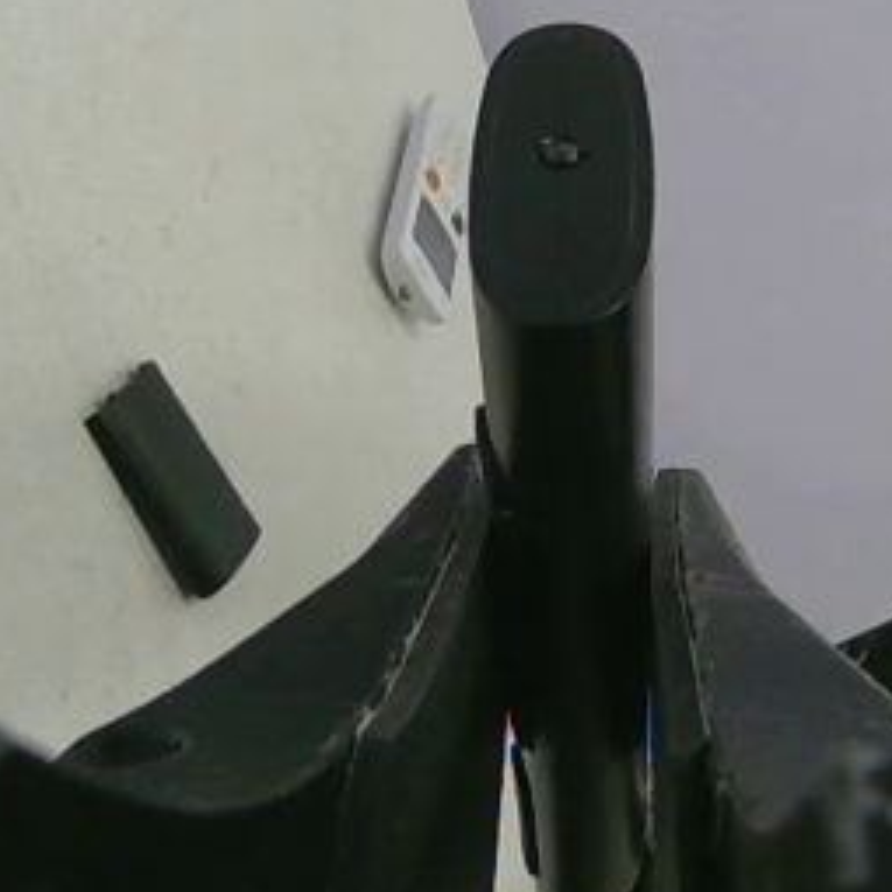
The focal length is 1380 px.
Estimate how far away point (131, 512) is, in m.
0.377
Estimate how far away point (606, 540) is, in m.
0.113
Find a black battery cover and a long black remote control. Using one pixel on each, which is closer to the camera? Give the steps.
Black battery cover: at (173, 477), depth: about 38.6 cm
Long black remote control: at (564, 299), depth: about 9.5 cm
Depths: 9.5 < 38.6
Answer: long black remote control
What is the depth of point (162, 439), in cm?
38.8
